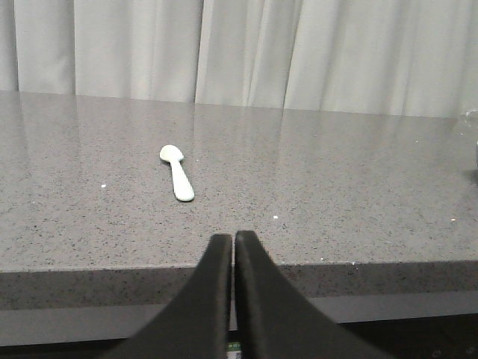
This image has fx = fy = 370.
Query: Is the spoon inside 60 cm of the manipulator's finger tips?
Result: Yes
